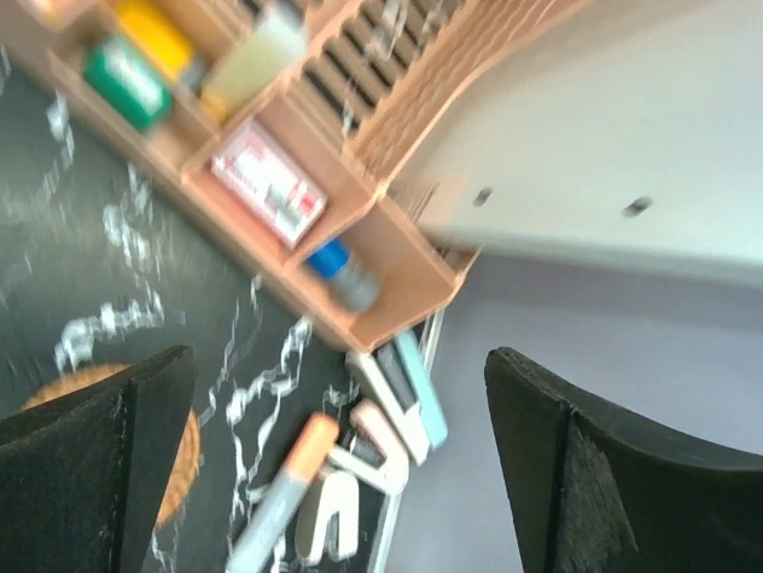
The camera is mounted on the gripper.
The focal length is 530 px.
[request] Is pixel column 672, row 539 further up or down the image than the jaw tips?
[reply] In the image, pixel column 672, row 539 appears further down.
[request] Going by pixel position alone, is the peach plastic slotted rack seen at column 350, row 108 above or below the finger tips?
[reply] In the picture, the peach plastic slotted rack seen at column 350, row 108 is above the finger tips.
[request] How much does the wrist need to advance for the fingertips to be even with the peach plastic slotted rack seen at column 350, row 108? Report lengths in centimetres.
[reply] Something like 27.5 centimetres.
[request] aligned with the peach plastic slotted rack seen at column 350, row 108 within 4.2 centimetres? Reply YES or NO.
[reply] NO
